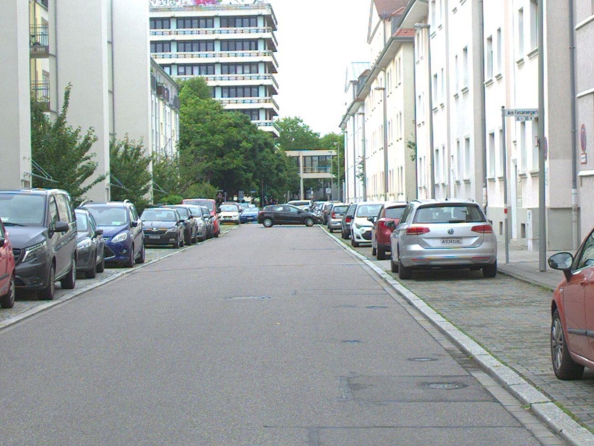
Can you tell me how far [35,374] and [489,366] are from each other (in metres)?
4.25

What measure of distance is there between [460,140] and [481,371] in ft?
154

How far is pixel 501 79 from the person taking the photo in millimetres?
50504

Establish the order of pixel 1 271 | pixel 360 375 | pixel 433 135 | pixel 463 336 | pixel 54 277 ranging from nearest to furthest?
pixel 360 375, pixel 463 336, pixel 1 271, pixel 54 277, pixel 433 135

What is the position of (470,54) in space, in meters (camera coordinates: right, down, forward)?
(6.15, -5.93, 55.60)

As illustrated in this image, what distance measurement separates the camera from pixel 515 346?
52.4 feet

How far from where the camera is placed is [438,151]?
2933 inches

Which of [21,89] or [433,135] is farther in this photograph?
[433,135]

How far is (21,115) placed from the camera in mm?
52333

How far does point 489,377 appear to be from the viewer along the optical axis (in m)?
13.7

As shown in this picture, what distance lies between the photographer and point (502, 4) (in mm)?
49802

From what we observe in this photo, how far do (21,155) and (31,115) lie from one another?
1.36 metres

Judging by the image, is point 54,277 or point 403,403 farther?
point 54,277

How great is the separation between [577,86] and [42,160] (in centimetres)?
2216

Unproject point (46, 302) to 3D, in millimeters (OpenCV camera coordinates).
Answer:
(-4023, 1270, 25180)

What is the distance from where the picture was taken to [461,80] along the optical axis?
197 feet

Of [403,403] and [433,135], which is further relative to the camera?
[433,135]

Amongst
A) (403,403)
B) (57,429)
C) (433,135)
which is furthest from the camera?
(433,135)

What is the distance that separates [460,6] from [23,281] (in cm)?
3861

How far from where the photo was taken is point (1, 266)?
2190 cm

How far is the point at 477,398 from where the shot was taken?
478 inches

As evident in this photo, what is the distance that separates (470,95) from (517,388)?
146 ft

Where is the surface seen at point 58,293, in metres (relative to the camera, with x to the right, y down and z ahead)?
(-3.95, 1.16, 26.06)
